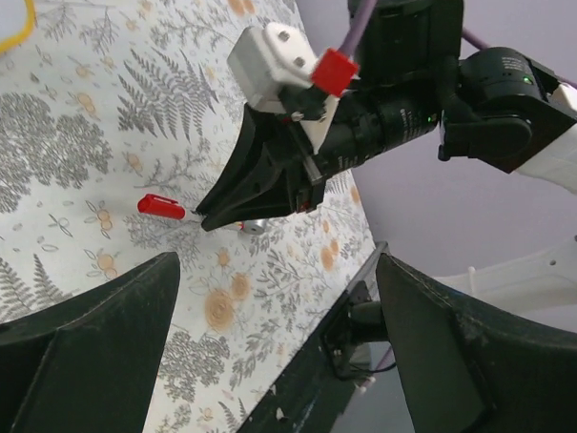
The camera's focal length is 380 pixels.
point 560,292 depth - 15.8 inches
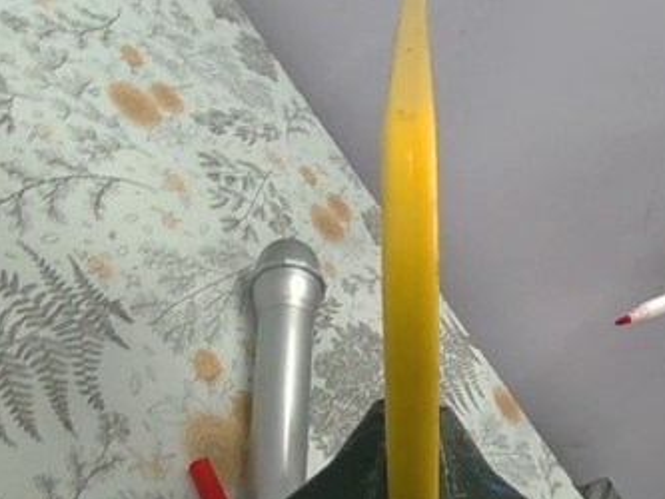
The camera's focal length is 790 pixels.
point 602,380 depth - 29.2 inches
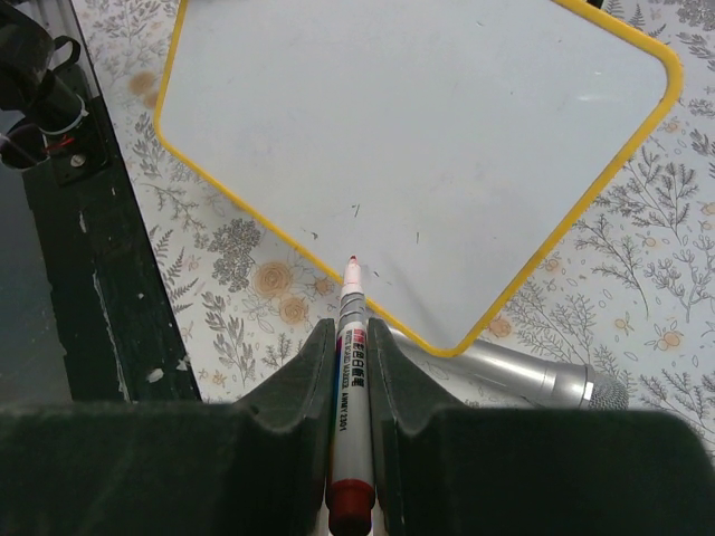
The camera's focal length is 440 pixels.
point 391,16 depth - 9.9 inches
